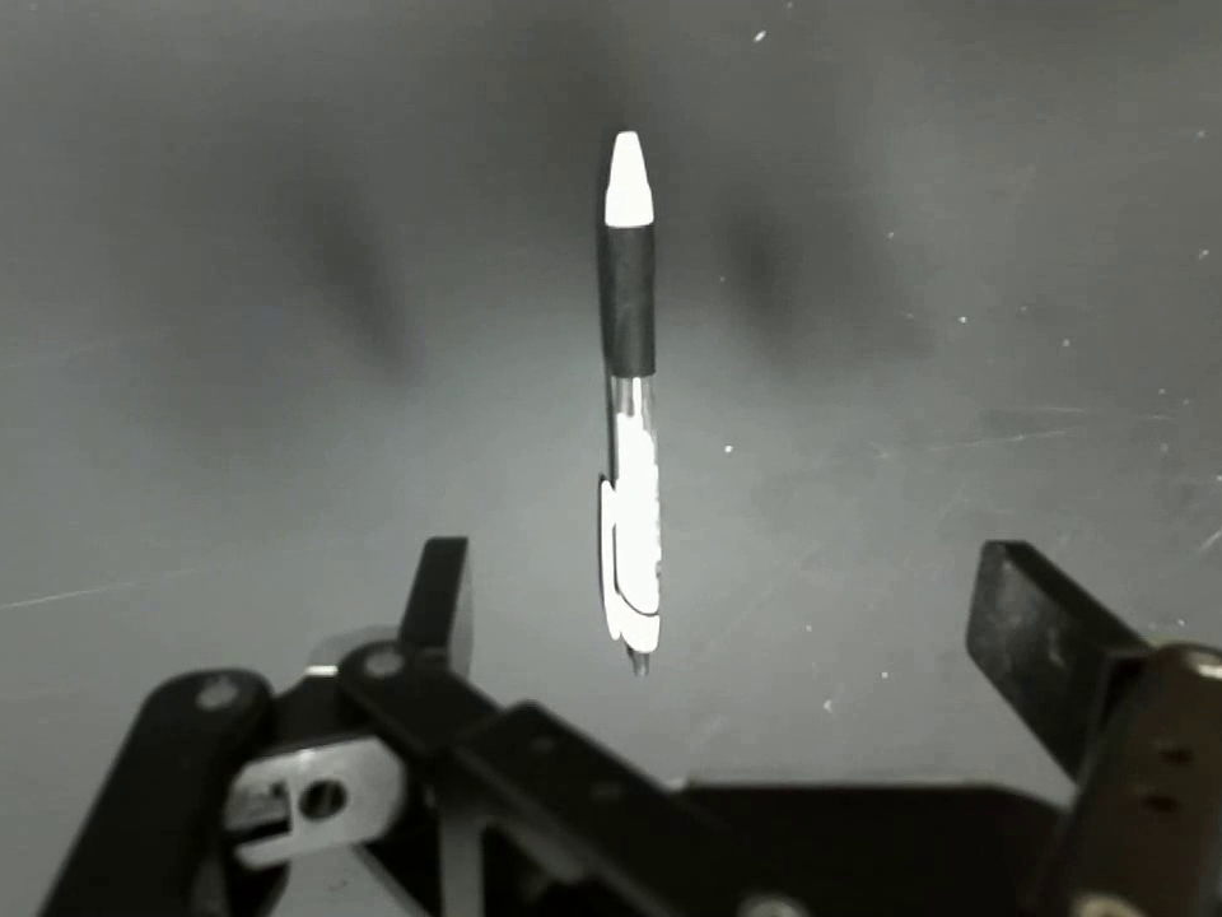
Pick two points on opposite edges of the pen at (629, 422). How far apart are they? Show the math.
Real span ≈ 13.8 cm
Edges: (628, 131), (630, 657)
Apparent span = √((630 − 628)² + (657 − 131)²) = 526 px
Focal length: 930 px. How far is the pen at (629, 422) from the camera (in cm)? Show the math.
Depth = focal length × real span ÷ apparent span = 930 × 13.8 ÷ 526 = 24.4 cm
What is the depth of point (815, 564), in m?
0.255
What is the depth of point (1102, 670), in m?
0.125
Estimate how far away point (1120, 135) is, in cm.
21.9
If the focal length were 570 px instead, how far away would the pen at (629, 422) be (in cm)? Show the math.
Depth = focal length × real span ÷ apparent span = 570 × 13.8 ÷ 526 = 15.0 cm
